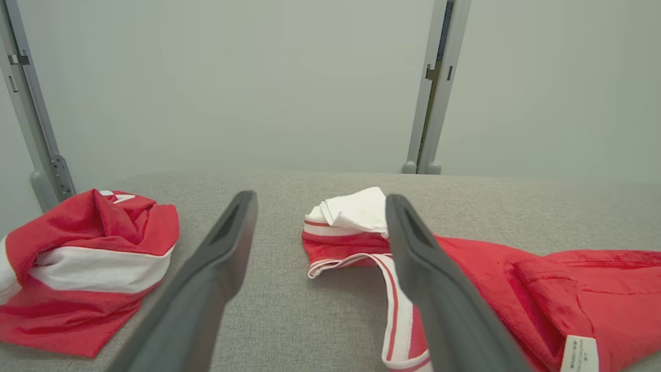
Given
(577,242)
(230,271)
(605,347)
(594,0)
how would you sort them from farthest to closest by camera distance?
(594,0) → (577,242) → (605,347) → (230,271)

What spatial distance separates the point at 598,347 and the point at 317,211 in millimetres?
245

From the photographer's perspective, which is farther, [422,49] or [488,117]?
[488,117]

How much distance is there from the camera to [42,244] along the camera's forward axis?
0.690 ft

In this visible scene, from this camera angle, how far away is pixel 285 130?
33.83 inches

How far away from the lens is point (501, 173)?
961 mm

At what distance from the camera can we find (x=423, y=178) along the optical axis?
52.6 cm

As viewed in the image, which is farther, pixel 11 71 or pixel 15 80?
pixel 15 80

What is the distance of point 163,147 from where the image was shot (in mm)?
846

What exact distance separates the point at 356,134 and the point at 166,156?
523mm

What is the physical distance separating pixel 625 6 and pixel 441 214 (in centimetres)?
81.6

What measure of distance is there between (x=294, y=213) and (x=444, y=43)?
647 mm

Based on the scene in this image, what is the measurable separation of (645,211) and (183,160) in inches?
37.70

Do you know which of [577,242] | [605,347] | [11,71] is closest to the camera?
[605,347]

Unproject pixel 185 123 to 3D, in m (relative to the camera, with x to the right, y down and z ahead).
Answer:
(-0.381, -0.164, 0.826)

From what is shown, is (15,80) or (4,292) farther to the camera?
(15,80)

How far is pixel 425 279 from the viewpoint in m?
0.08

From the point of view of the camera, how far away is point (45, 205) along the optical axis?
71.4 cm

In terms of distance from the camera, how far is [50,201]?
72.3cm

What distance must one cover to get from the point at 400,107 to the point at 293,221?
0.59m

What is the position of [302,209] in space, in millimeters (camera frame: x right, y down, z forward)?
(-35, 30, 403)

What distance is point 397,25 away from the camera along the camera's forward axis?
0.77 metres

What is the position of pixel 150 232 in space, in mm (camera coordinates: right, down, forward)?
(-163, 43, 281)
